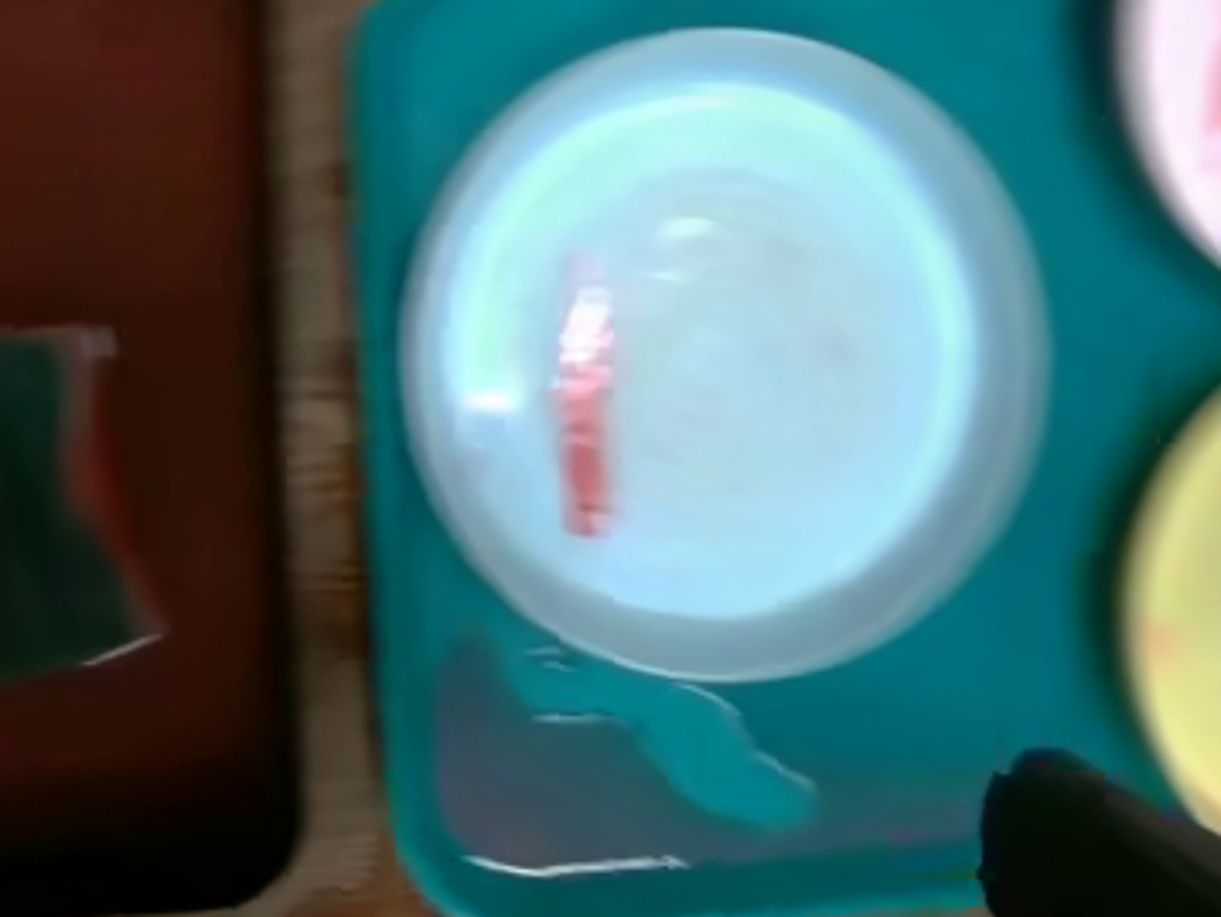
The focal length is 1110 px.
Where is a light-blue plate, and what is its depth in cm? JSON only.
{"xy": [728, 349], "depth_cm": 34.0}
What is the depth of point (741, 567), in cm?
34.4
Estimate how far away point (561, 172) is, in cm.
32.7
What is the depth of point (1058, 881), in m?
0.085
